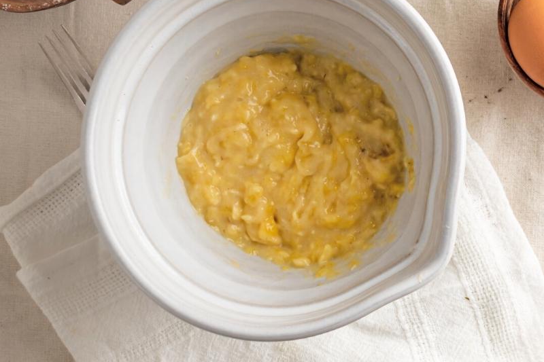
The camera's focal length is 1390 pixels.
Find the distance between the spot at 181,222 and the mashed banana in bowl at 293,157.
68 mm
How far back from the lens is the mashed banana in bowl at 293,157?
736 mm
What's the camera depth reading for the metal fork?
811 mm
